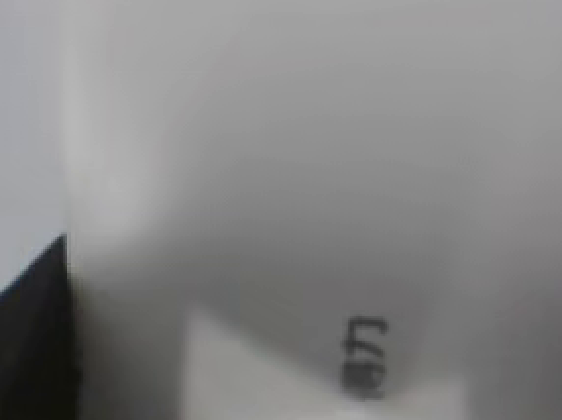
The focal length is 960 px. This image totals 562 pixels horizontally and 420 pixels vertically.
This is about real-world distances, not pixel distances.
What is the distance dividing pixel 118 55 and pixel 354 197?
2.7 cm

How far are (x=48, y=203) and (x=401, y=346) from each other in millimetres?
69

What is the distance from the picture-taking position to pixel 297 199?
0.320 ft

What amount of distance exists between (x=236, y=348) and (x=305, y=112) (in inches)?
1.00

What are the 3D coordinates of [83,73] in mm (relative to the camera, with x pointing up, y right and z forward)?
(14, -20, 97)

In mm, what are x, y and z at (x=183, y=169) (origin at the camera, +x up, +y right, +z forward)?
(4, -10, 98)

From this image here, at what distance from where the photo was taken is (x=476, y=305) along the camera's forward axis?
9.8cm

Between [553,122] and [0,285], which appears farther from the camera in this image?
[0,285]

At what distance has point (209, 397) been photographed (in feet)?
0.341

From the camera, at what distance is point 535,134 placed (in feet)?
0.308

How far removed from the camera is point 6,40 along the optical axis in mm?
141

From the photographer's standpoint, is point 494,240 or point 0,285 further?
point 0,285

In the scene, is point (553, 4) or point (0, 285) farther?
point (0, 285)

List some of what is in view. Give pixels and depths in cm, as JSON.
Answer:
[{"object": "eraser", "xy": [368, 105], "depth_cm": 9.4}]

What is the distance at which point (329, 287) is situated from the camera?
99 mm

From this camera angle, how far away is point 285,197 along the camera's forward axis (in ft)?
0.320

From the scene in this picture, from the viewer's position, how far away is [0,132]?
146mm
